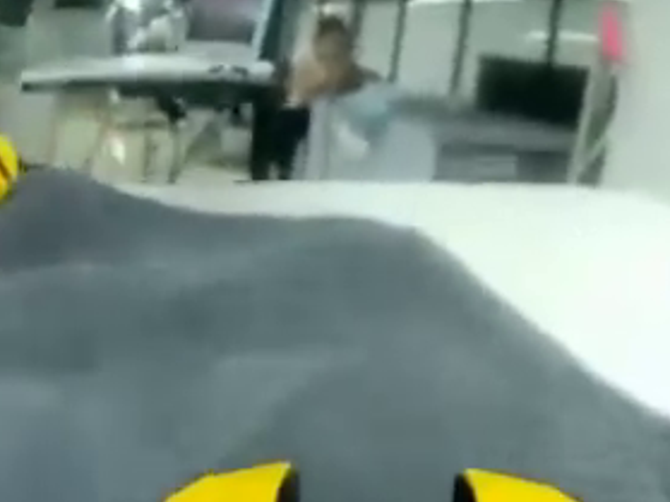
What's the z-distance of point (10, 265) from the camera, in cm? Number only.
24.4
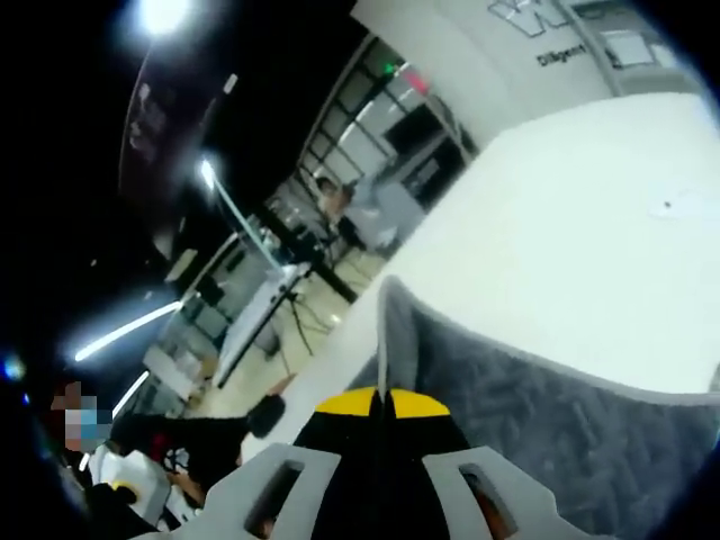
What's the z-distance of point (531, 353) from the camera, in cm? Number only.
14.9
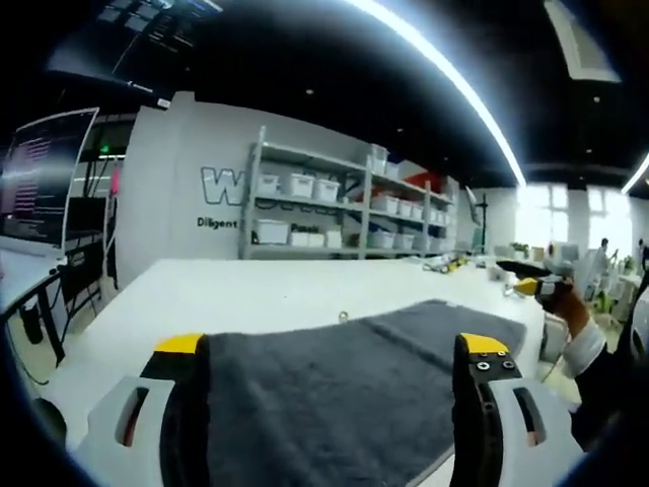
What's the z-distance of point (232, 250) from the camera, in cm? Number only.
255.3
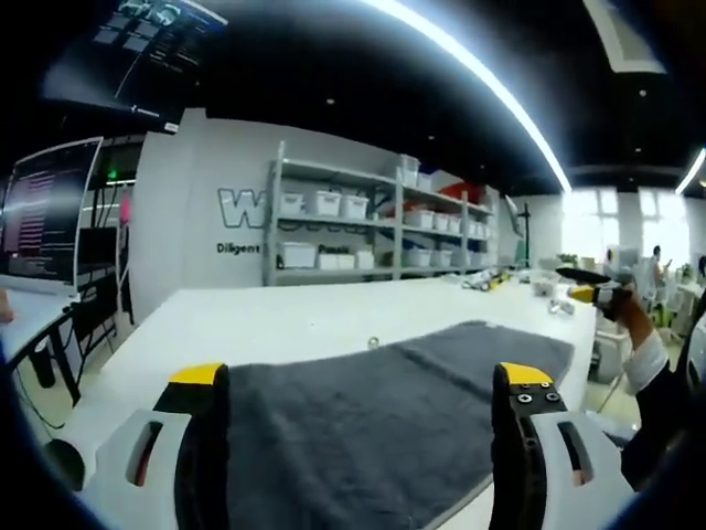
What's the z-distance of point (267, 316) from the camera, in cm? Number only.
62.6
